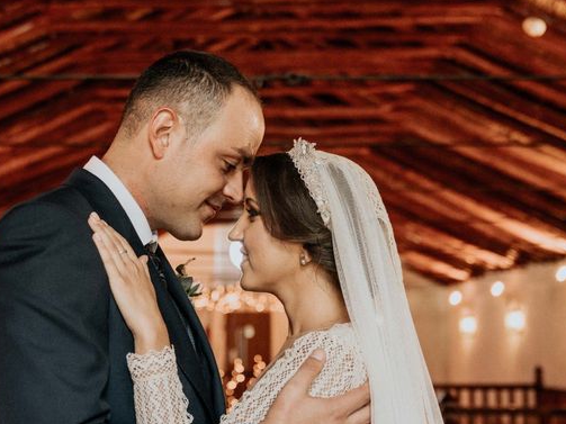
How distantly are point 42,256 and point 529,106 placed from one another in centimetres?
1097

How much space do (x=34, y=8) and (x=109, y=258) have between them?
28.5ft

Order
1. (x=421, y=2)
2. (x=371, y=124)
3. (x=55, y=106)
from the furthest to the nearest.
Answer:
(x=371, y=124), (x=55, y=106), (x=421, y=2)

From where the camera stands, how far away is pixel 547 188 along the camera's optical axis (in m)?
15.2

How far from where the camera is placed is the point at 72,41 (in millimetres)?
11525

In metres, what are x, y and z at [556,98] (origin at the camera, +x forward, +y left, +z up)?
(11.68, -2.71, 1.13)

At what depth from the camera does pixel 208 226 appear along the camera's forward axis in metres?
24.7

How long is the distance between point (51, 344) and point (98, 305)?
14 cm

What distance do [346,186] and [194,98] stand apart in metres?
0.81

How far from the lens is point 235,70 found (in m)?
2.32

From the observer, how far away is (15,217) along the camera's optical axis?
202 centimetres

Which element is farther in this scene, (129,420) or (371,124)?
(371,124)

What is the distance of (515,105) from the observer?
41.1ft

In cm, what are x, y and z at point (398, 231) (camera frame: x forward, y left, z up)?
(2218, -219, -36)

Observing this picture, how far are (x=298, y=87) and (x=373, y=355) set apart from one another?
1121 centimetres

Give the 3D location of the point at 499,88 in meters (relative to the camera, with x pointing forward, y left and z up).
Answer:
(12.58, -2.31, 1.33)

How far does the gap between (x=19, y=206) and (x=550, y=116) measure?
10.9 m

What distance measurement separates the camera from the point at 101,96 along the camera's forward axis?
13778mm

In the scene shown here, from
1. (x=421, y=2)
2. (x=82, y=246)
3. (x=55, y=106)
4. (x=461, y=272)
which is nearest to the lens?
(x=82, y=246)

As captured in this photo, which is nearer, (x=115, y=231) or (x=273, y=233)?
(x=115, y=231)

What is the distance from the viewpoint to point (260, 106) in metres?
2.39

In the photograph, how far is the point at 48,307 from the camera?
75.7 inches

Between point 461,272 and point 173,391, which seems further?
point 461,272
